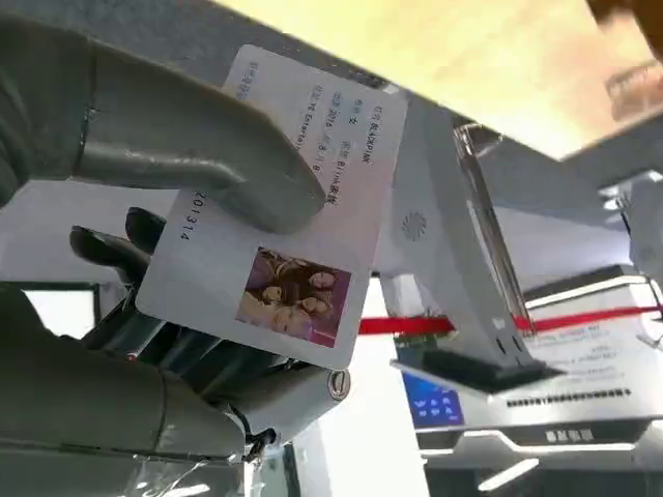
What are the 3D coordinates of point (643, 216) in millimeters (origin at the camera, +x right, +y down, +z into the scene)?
(1954, -198, 2891)

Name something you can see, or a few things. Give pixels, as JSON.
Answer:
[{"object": "card", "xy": [295, 244]}]

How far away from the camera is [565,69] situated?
35.6cm

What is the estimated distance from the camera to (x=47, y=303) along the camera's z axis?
8.529 ft

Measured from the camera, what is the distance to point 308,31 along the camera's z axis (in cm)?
26.6

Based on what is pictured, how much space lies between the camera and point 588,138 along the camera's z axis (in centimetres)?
46.3

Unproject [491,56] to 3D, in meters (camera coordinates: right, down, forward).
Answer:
(0.113, -0.137, 0.324)

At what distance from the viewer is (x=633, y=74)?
0.378 meters

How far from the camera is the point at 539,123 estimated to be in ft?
1.383

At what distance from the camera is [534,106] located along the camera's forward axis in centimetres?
39.5

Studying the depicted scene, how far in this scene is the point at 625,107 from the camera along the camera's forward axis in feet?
1.383
